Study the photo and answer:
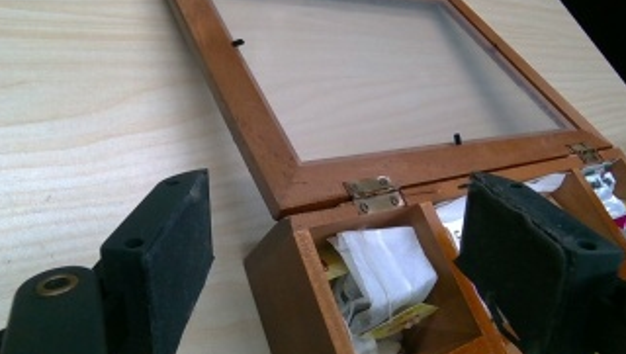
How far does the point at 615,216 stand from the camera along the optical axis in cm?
25.2

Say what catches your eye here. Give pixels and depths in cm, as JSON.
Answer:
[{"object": "wooden box", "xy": [300, 268], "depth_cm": 14.5}]

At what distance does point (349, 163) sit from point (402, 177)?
0.025m

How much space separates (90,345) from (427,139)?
0.261 m

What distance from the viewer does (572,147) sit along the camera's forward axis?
0.869ft

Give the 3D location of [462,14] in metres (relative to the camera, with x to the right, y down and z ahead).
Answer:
(0.124, -0.135, 0.356)

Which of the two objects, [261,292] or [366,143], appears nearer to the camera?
[261,292]

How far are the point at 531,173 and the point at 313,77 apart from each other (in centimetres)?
13.6

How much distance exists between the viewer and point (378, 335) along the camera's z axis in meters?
0.171

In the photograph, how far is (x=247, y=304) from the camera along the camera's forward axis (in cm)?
17.9

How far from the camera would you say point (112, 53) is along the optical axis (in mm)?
211

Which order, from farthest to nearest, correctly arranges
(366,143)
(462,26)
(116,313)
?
(462,26), (366,143), (116,313)

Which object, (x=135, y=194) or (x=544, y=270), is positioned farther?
(x=135, y=194)

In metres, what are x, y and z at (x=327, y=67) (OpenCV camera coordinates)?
(0.009, -0.071, 0.278)

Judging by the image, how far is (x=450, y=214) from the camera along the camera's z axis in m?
0.204

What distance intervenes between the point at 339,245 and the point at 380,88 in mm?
160

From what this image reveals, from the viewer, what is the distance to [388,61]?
0.312 meters

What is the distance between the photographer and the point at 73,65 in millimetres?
198
